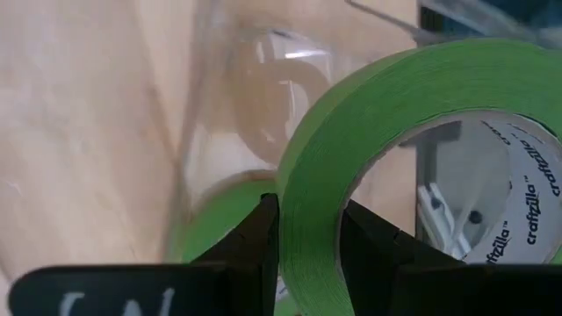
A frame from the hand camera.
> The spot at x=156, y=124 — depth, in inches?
Relative to the camera, the spot at x=156, y=124 sits at a depth of 7.7 inches.
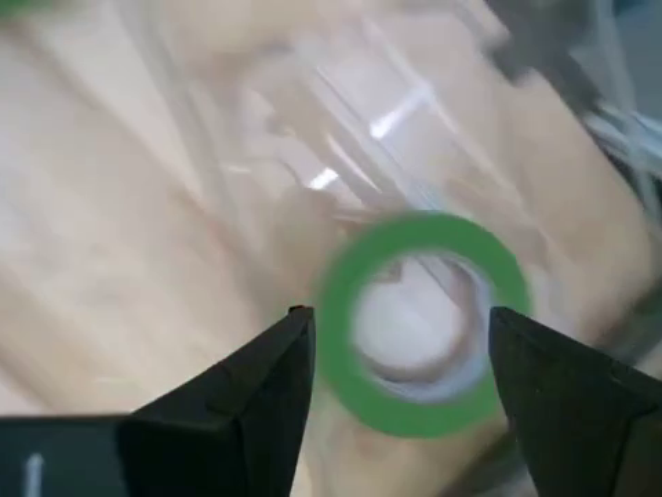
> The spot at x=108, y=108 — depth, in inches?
Relative to the camera, the spot at x=108, y=108 sits at a depth of 9.5 inches.
